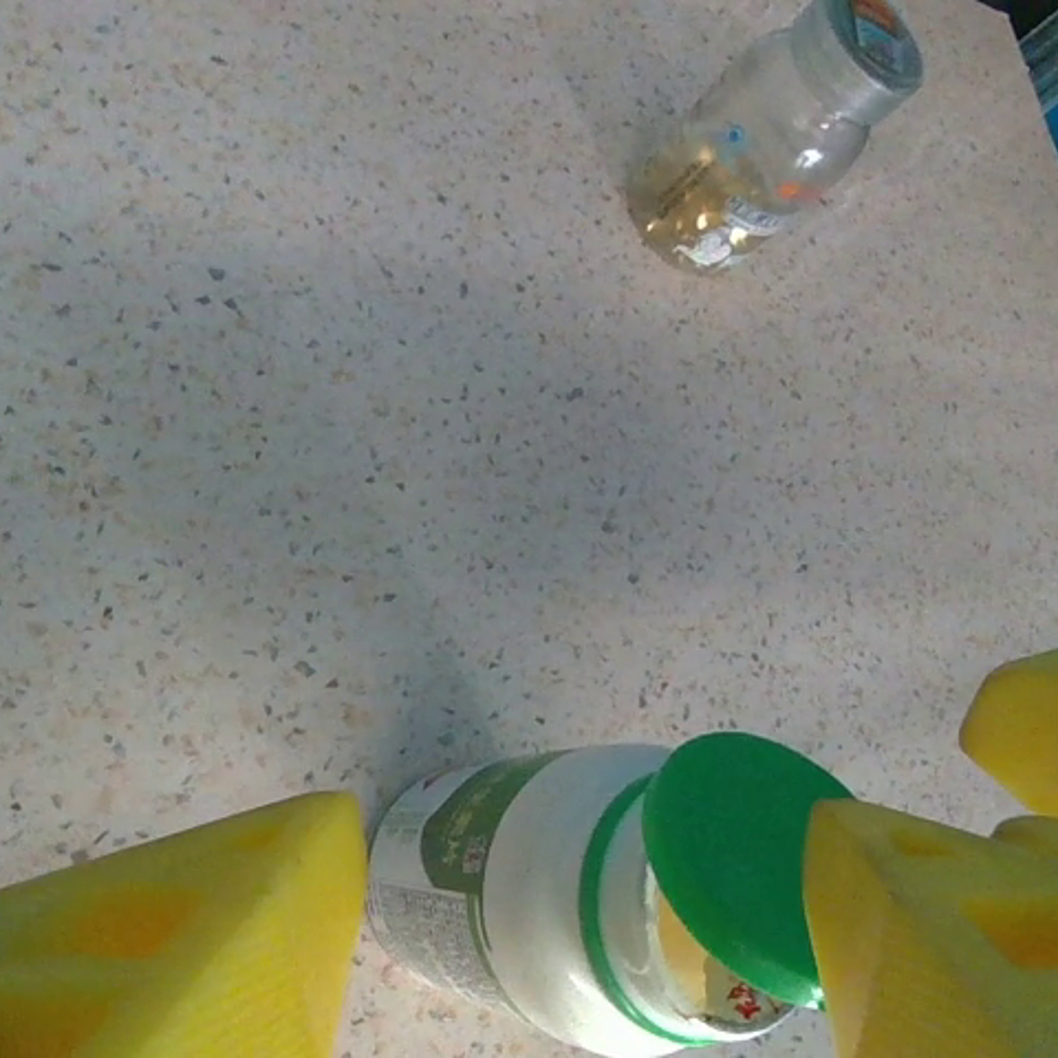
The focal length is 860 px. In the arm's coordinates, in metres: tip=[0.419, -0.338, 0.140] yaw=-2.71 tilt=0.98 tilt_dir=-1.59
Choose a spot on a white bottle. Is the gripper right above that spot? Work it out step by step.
White bottle: pixel (602, 893)
Going straight down, the gripper lands at: (284, 852)
Error right in the picture ≈ 0.023 m
Error up in the picture ≈ -0.006 m
Picture right, in the arm's axes = (cos(yaw), sin(yaw)) = (cos(-2.71), sin(-2.71)) = (-0.908, -0.418)
Picture up, in the arm's axes = (-sin(yaw), cos(yaw)) = (0.418, -0.908)
Move = error right * picture right + error up * picture up = 0.023 * (-0.908, -0.418) + (-0.006) * (0.418, -0.908) = (-0.023, -0.004) m
New position = tip + move = (0.419, -0.338) + (-0.023, -0.004) = (0.396, -0.342) m
Length of the move = sqrt((-0.023)^2 + (-0.004)^2) = 0.023 m
Lined up (within 0.02 m)? 0.023 >= 0.02, so no
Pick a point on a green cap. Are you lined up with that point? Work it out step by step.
Green cap: pixel (730, 803)
Going straight down, the gripper lands at: (284, 852)
Error right in the picture ≈ 0.034 m
Error up in the picture ≈ 0.006 m
Picture right, in the arm's axes = (cos(yaw), sin(yaw)) = (cos(-2.71), sin(-2.71)) = (-0.908, -0.418)
Picture up, in the arm's axes = (-sin(yaw), cos(yaw)) = (0.418, -0.908)
Move = error right * picture right + error up * picture up = 0.034 * (-0.908, -0.418) + 0.006 * (0.418, -0.908) = (-0.028, -0.020) m
New position = tip + move = (0.419, -0.338) + (-0.028, -0.020) = (0.391, -0.358) m
Length of the move = sqrt((-0.028)^2 + (-0.020)^2) = 0.034 m
Lined up (within 0.02 m)? 0.034 >= 0.02, so no
